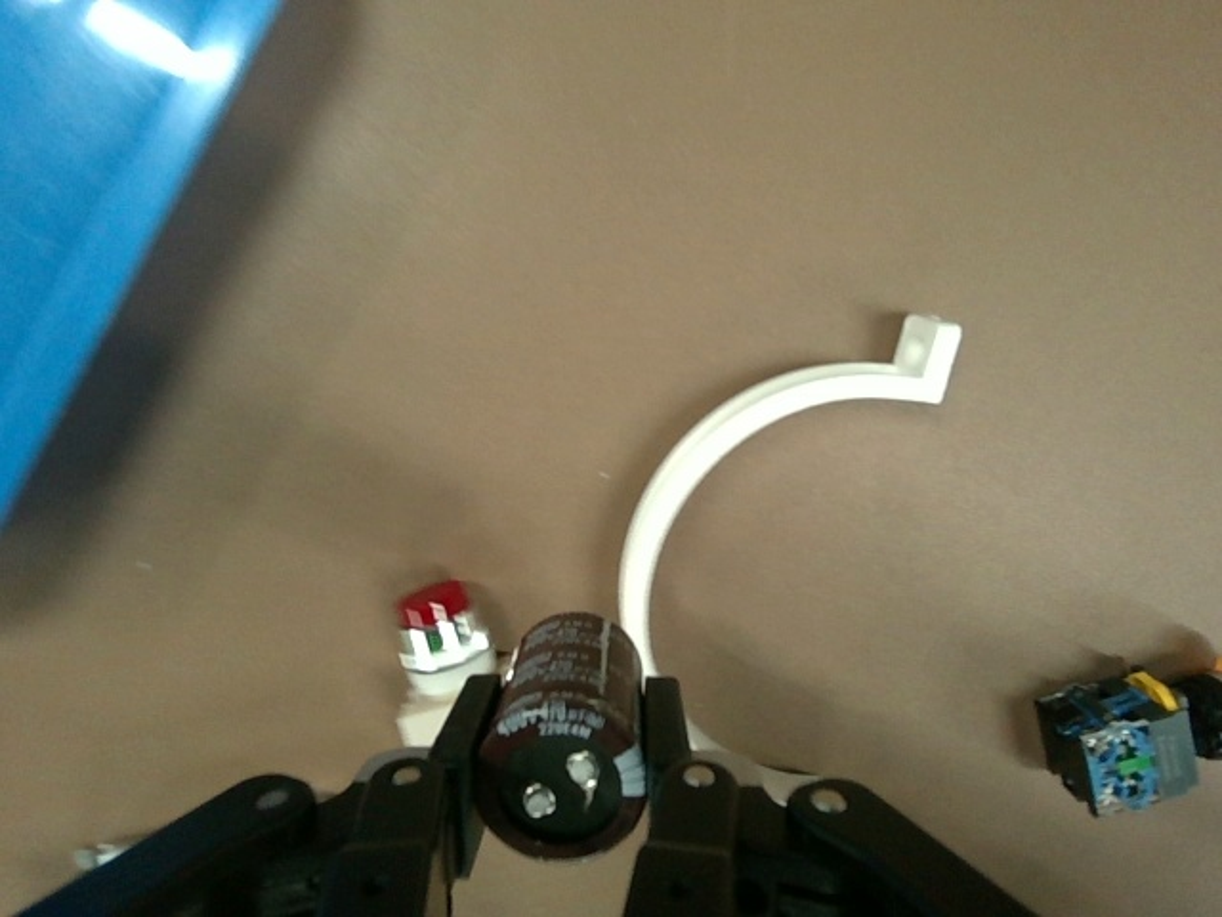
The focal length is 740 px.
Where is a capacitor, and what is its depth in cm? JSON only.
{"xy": [560, 723], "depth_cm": 12.1}
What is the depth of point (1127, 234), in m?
0.247
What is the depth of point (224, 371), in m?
0.237
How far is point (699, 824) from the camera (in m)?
0.104
